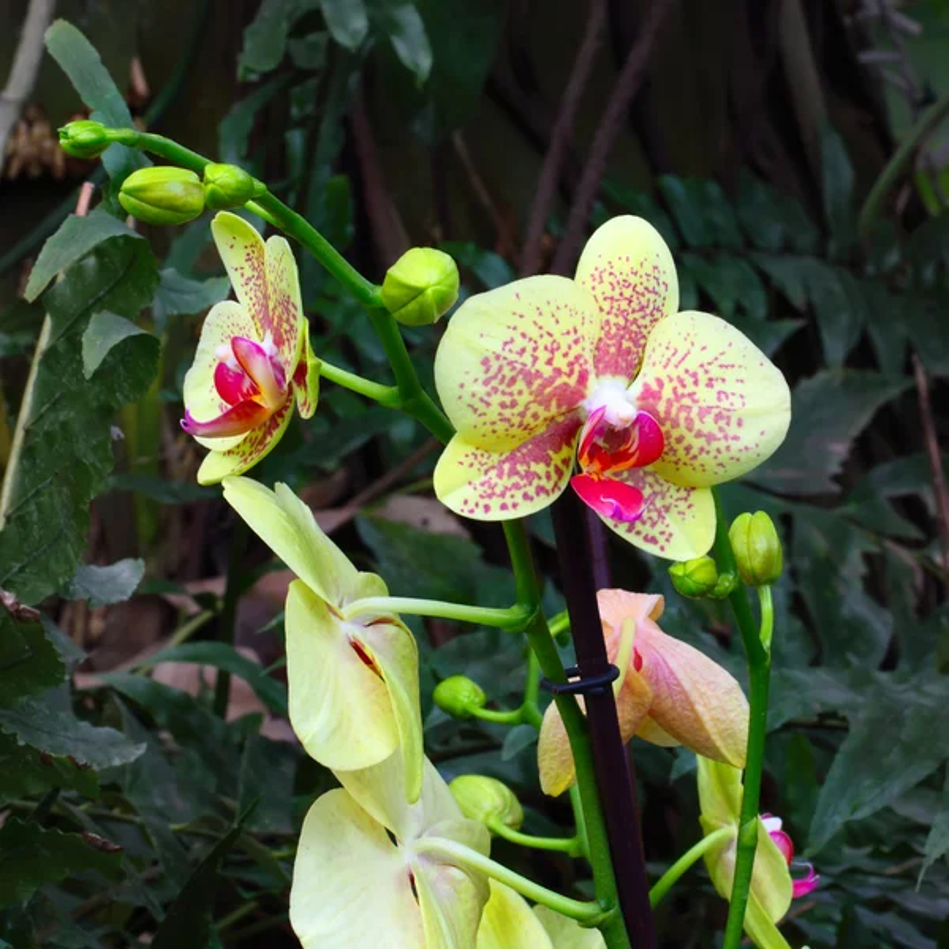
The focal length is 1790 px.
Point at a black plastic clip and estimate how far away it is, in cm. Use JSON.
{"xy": [582, 682], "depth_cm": 40.4}
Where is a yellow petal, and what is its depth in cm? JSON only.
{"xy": [334, 688], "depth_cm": 39.9}
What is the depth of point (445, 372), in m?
0.390
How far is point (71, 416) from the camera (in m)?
0.546
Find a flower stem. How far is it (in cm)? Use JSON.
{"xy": [753, 731], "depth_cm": 42.2}
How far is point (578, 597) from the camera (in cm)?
40.4
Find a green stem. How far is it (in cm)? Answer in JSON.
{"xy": [508, 878], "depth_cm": 40.7}
